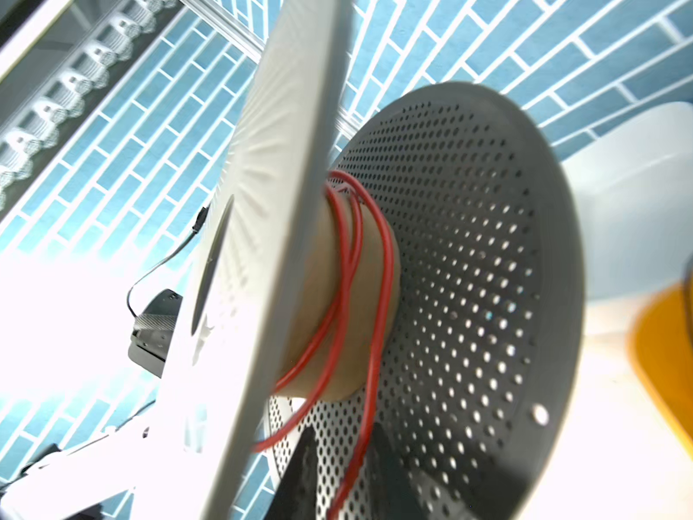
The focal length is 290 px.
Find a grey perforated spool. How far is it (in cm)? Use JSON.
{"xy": [474, 203], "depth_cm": 9.0}
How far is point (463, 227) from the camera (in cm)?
9.2
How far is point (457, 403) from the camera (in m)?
0.08
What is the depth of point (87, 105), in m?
0.64
